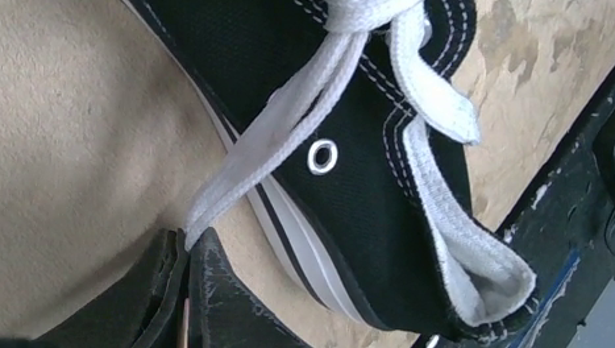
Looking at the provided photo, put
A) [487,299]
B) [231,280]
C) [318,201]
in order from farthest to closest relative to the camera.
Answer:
[487,299]
[318,201]
[231,280]

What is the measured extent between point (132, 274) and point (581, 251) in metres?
0.288

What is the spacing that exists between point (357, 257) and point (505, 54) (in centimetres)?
12.5

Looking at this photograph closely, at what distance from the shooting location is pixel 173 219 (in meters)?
0.150

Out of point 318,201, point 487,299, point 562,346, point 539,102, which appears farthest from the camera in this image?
point 562,346

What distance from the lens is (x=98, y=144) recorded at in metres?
0.129

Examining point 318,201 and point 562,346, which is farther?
point 562,346

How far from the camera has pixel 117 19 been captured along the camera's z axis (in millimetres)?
124

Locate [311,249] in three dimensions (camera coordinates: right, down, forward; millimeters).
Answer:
(0, 21, 163)

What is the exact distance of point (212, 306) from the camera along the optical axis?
0.294 feet

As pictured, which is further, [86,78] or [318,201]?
[318,201]

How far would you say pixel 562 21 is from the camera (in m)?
0.263

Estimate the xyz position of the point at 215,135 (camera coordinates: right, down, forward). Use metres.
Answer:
(-0.025, -0.011, 0.152)

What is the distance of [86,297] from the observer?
138 millimetres

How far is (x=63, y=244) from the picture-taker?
130mm

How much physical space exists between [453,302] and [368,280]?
0.023 meters

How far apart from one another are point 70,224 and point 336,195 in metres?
0.066

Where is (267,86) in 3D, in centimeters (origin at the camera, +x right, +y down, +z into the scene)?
(-0.9, -1.9, 12.3)

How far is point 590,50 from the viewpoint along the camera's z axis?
0.948 ft

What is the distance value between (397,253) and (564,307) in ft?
0.675

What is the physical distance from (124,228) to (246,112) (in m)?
0.046

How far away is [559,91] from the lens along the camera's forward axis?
0.913 feet

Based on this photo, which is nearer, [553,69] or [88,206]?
[88,206]
